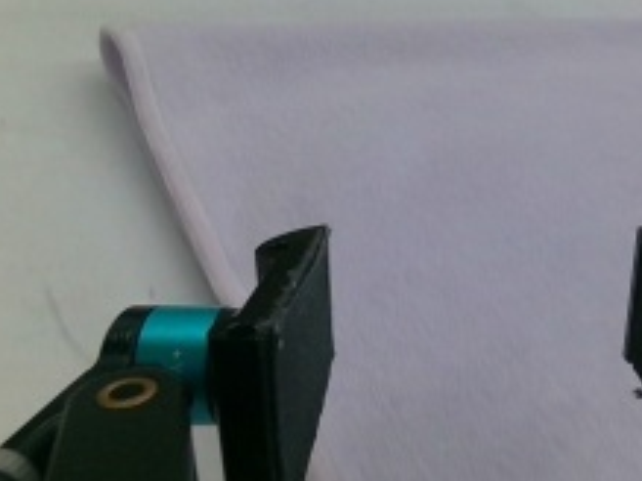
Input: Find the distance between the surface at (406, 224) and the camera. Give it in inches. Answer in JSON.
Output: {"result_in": 8.4}
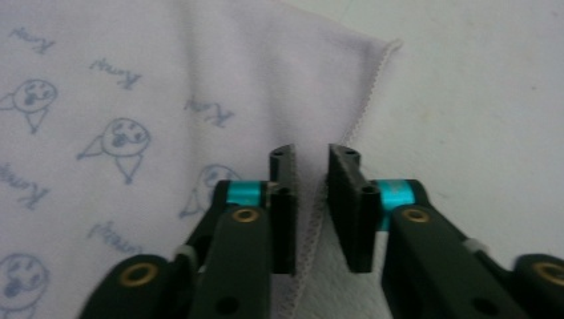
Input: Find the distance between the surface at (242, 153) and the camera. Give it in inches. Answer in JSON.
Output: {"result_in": 4.7}
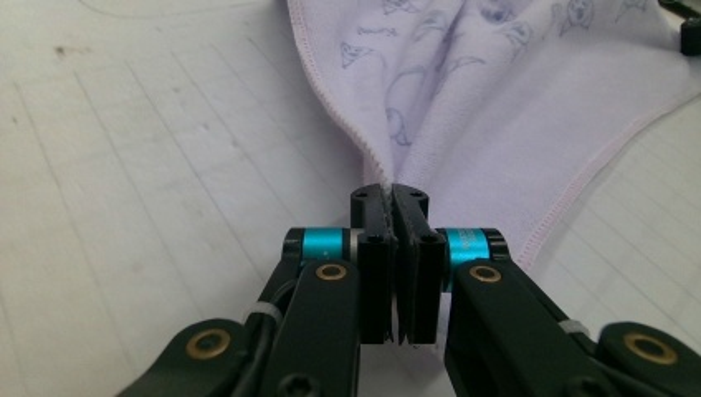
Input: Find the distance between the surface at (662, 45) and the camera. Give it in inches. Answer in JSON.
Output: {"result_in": 11.3}
